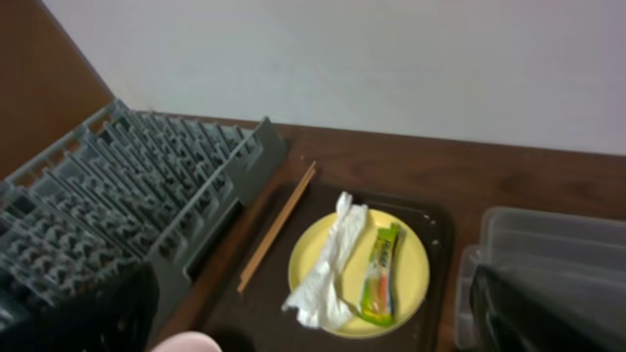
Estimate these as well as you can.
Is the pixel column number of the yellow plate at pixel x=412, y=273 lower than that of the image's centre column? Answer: No
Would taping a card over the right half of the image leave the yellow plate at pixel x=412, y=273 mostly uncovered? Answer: No
